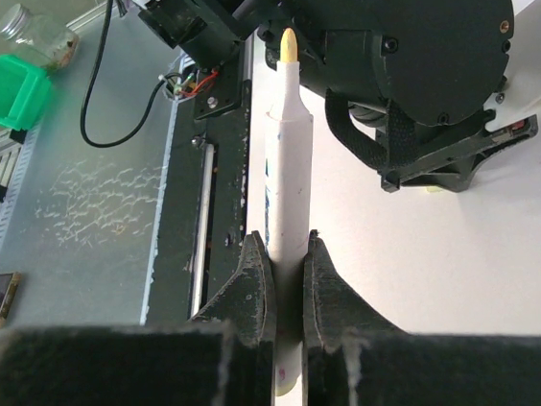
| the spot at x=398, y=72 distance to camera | 0.150 m. |
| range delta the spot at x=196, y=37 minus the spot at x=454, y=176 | 0.214 m. |
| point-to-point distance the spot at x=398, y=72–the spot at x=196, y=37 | 0.419 m. |
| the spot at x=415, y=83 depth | 0.154 m. |
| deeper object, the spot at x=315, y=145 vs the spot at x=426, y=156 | The spot at x=315, y=145. |
